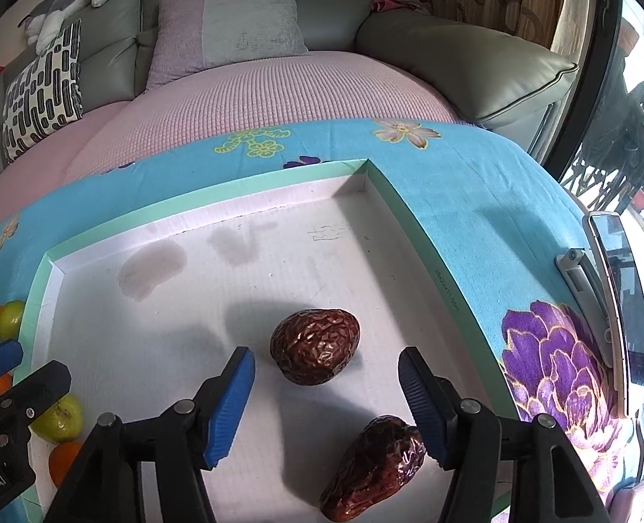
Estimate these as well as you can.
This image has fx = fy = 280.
The camera depth at the spot at pixel (416, 129) is 11.5 inches.
The camera depth at the spot at pixel (302, 308) is 6.1 inches.
The camera depth at the spot at pixel (514, 417) is 3.5 inches.
